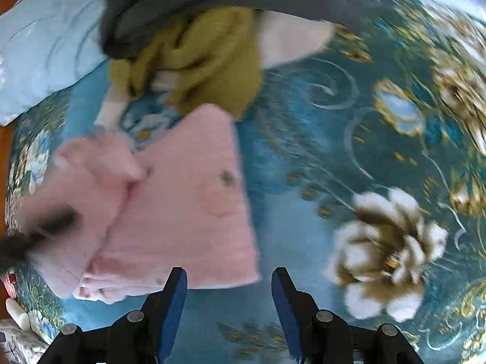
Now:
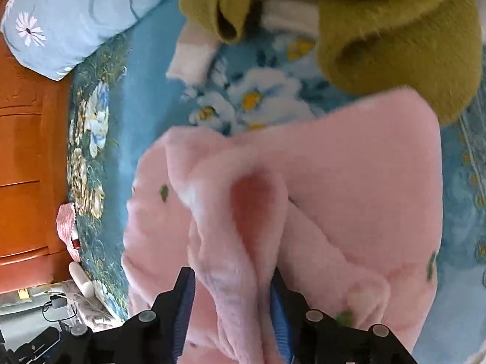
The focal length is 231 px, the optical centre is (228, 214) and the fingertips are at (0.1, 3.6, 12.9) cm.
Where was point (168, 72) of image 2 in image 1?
[95, 121]
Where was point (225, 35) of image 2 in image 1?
[133, 94]
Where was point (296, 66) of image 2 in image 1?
[168, 110]
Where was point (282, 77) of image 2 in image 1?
[161, 118]
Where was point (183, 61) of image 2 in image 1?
[106, 113]
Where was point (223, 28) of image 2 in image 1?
[132, 90]
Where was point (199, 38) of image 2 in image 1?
[117, 98]
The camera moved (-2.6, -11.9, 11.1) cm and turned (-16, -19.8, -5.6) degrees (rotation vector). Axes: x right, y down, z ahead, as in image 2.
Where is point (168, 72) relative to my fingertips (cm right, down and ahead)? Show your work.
Match in image 1: (95, 121)
Lens distortion: too large to triangulate
Depth by eye ≈ 25.4 cm
Right of the camera ≈ -7.8 cm
Down from the camera ≈ -18.8 cm
From the fingertips = (right, down, depth) − fingertips = (-7.8, -18.8, 25.4) − (0.1, 3.6, 12.9) = (-7.9, -22.4, 12.5) cm
Between the fingers? no
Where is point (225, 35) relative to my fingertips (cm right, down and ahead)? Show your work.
Match in image 1: (133, 94)
Lens distortion: too large to triangulate
Depth by eye ≈ 16.5 cm
Right of the camera ≈ -0.2 cm
Down from the camera ≈ -16.6 cm
From the fingertips = (right, down, depth) − fingertips = (-0.2, -16.6, 16.5) − (0.1, 3.6, 12.9) = (-0.3, -20.2, 3.6) cm
Between the fingers? no
